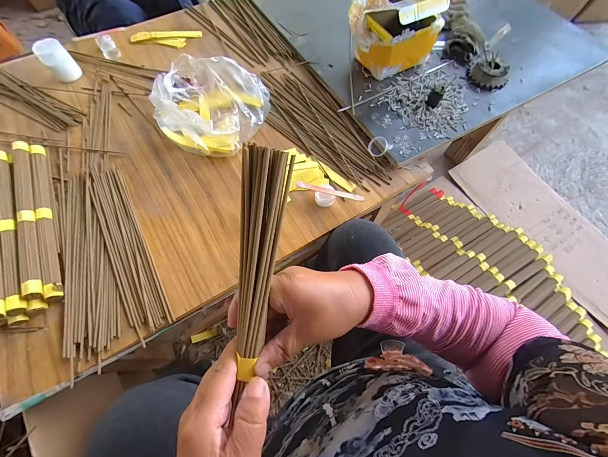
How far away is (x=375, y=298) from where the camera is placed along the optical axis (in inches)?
8.76

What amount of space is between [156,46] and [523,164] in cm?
130.9

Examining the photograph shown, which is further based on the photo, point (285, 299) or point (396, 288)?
point (396, 288)

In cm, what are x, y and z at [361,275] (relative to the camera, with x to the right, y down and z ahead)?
(5.1, 4.2, 23.6)

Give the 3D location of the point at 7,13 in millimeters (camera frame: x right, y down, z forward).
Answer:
(-1516, -1099, 1343)

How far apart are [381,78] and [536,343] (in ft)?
1.88

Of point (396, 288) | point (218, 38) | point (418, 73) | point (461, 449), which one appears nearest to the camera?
point (461, 449)

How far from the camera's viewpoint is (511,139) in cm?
113.5

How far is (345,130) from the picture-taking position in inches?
21.79

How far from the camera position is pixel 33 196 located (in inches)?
18.17

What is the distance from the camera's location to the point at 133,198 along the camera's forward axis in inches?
19.08

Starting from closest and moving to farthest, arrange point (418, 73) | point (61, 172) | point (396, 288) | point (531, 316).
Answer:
1. point (396, 288)
2. point (531, 316)
3. point (61, 172)
4. point (418, 73)

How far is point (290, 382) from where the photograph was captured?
740 mm

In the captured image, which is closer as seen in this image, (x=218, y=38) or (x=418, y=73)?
(x=418, y=73)

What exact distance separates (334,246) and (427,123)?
0.34 metres

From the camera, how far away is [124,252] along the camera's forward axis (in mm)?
439

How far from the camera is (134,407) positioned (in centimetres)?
34.7

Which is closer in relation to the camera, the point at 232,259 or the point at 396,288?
the point at 396,288

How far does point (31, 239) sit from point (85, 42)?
533 millimetres

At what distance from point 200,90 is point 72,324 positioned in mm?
481

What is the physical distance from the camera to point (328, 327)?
0.688ft

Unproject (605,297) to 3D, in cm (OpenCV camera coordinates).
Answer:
(93.0, 21.3, 81.0)

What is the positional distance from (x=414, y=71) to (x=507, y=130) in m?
0.82
